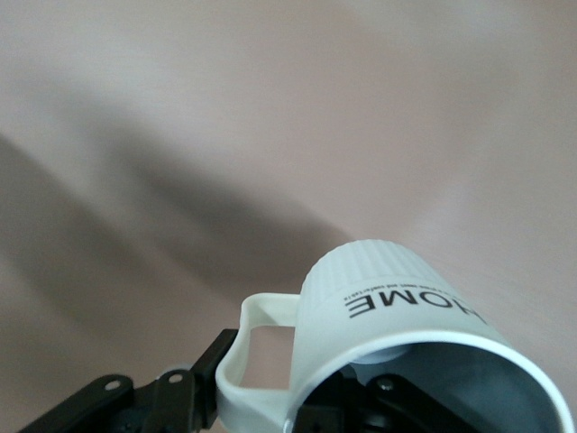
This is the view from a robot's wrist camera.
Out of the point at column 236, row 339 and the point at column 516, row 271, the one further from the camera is the point at column 516, row 271.
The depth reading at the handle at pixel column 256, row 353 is 11.6 inches.
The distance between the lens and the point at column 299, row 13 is 11.6 inches.
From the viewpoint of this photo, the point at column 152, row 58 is 12.0 inches away.
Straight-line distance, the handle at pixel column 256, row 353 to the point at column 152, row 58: 10.7 inches.
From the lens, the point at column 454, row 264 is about 11.1 inches away.
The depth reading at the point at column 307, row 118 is 11.6 inches.
